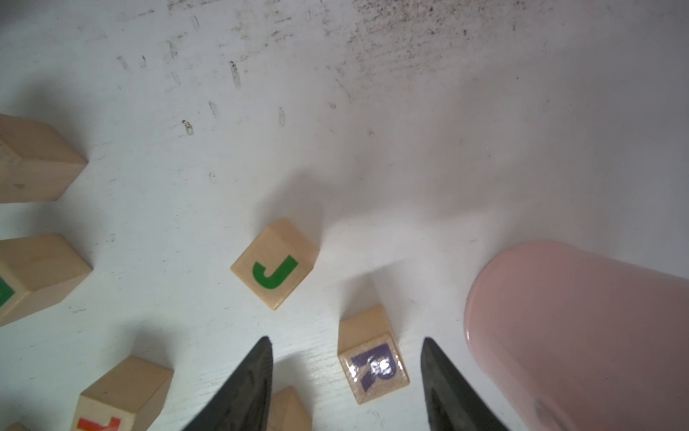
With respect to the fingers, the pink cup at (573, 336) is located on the right.
